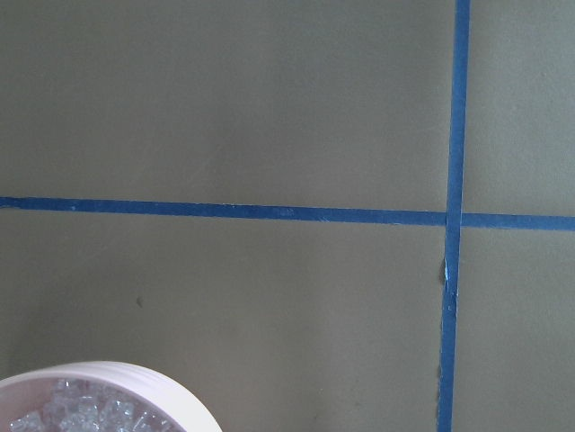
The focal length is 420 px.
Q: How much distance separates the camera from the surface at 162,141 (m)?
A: 0.320 metres
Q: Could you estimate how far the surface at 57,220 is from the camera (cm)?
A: 32.8 centimetres
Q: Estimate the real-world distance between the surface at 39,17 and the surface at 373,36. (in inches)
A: 10.3 inches
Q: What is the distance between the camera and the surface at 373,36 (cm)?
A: 30.6 centimetres
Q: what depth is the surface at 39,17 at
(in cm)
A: 32.9 centimetres
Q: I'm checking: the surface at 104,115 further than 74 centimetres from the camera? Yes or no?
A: no
